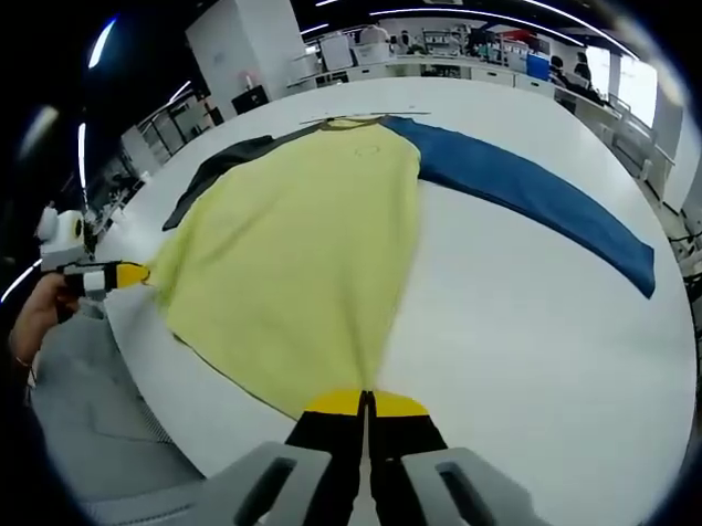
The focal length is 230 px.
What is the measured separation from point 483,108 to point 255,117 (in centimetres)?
83.7

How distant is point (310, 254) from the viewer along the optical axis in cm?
18.9

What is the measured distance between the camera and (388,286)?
0.153 metres

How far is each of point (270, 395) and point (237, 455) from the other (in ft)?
0.181

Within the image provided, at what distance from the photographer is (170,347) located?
169mm

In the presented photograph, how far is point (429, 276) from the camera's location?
0.151 m

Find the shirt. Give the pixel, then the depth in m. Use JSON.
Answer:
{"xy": [306, 252], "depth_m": 0.192}

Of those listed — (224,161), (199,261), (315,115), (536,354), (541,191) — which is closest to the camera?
(536,354)

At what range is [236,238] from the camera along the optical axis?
234 mm

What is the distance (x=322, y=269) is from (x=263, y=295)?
0.170ft

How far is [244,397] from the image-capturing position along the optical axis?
0.127 meters

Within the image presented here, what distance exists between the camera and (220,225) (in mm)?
257

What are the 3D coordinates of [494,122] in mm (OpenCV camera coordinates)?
(251, -262, 305)

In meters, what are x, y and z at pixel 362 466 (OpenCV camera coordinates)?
(0.004, 0.105, 0.087)

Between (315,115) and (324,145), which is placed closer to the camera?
(324,145)

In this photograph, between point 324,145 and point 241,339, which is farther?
point 324,145

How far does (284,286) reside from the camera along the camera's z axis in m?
0.175

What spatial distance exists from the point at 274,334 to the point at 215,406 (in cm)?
7.6
